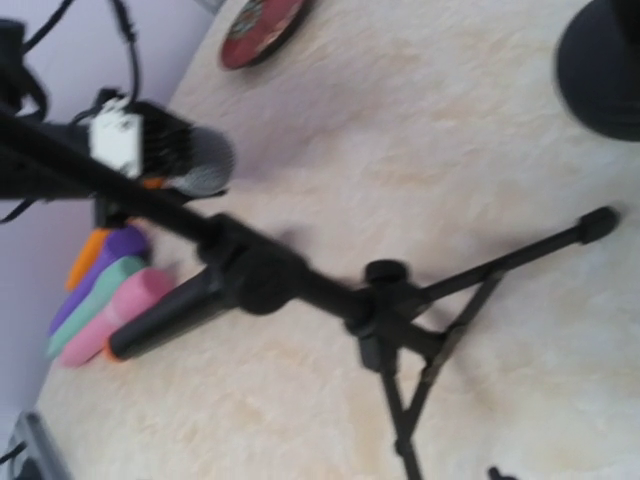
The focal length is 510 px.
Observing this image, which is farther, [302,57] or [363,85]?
[302,57]

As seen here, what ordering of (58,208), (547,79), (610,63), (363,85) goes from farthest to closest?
(58,208) > (363,85) > (547,79) > (610,63)

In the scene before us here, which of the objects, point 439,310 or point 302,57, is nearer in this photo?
point 439,310

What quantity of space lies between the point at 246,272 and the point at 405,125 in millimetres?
248

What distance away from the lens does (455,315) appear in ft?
0.895

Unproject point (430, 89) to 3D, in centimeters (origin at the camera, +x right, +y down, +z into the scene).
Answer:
(8.4, -11.0, 36.0)

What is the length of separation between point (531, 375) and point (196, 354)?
0.941 ft

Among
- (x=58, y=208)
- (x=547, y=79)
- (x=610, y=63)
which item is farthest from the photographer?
(x=58, y=208)

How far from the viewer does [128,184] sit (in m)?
0.141

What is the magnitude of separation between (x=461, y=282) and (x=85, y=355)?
0.475 metres

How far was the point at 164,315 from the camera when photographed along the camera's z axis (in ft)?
1.383

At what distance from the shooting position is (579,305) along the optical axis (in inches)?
8.93

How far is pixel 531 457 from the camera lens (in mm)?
213

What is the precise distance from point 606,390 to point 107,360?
0.502 meters

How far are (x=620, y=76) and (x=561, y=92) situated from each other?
38mm

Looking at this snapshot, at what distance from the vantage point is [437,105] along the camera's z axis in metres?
0.348

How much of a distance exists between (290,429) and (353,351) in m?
0.068

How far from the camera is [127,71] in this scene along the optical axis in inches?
28.74

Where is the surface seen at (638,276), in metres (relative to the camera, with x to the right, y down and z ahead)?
(0.149, 0.017, 0.212)

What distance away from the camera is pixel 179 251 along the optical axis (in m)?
0.523

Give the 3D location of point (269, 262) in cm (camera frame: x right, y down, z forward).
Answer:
(-1.4, 0.7, 15.3)

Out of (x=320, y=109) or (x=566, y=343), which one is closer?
(x=566, y=343)

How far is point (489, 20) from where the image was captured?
1.133 ft
